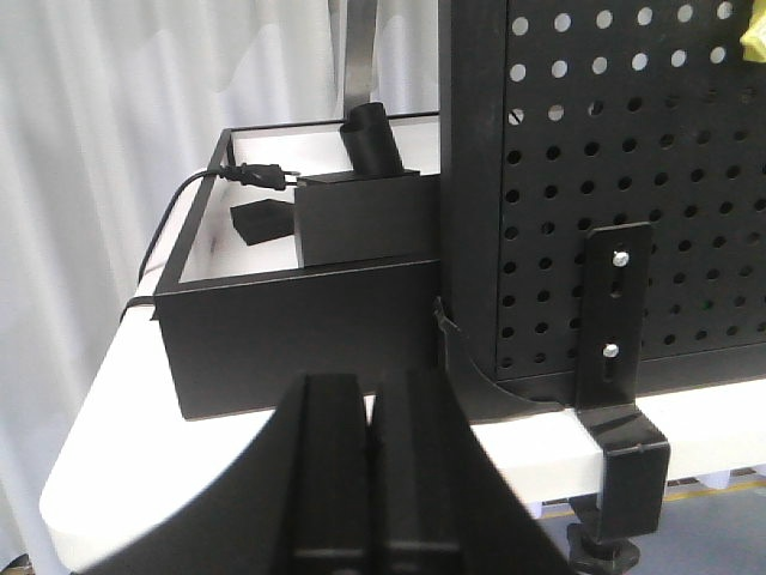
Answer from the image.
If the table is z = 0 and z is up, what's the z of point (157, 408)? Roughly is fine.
0 centimeters
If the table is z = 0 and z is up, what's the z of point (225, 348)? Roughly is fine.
4 centimeters
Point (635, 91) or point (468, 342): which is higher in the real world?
point (635, 91)
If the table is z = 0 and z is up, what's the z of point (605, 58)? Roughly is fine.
16 centimeters
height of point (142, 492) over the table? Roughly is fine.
0 centimeters
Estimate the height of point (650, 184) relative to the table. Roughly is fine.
11 centimeters
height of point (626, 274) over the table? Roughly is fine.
7 centimeters
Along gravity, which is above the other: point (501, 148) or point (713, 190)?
point (501, 148)
